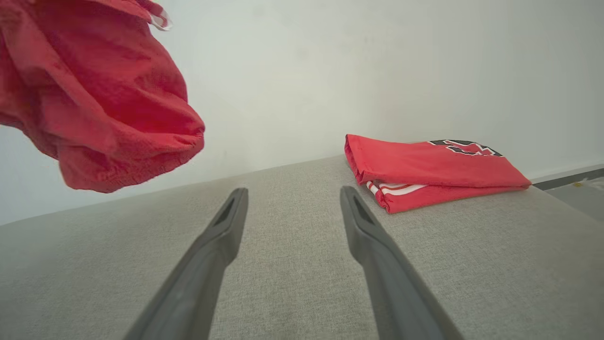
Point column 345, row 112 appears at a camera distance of 579mm.
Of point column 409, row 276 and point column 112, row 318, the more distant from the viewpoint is point column 112, row 318.
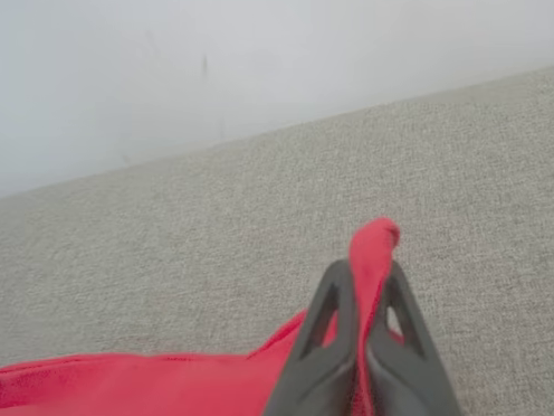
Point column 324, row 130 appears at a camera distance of 332mm.
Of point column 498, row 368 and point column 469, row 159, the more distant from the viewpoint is point column 469, row 159.
